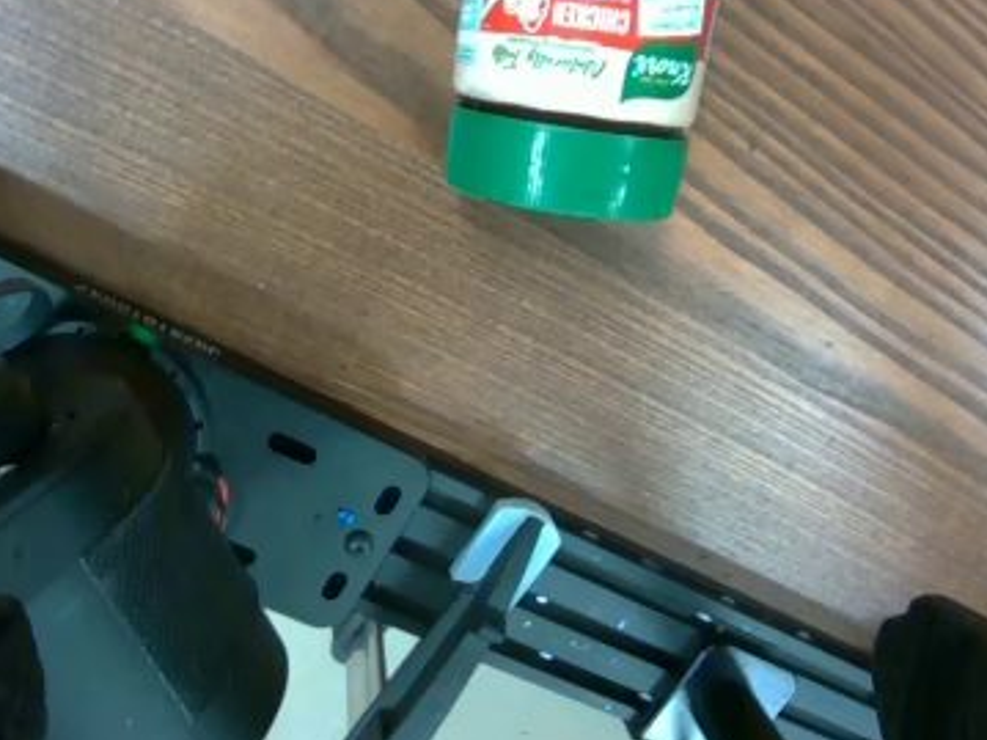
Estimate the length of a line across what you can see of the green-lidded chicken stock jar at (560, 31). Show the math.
Real span ~ 6.3 cm
Edge pixels: (459, 17), (707, 52)
Span in pixels = sqrt((707 - 459)**2 + (52 - 17)**2) = 250 px
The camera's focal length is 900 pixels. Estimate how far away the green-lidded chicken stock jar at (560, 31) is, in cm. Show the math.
Distance from the camera = focal length * real span / span in pixels = 900 * 6.3 / 250 = 22.7 cm
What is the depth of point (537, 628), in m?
0.319
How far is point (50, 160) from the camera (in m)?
0.265
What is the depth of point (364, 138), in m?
0.276
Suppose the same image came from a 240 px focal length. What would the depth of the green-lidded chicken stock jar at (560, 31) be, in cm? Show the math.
Distance from the camera = focal length * real span / span in pixels = 240 * 6.3 / 250 = 6.0 cm
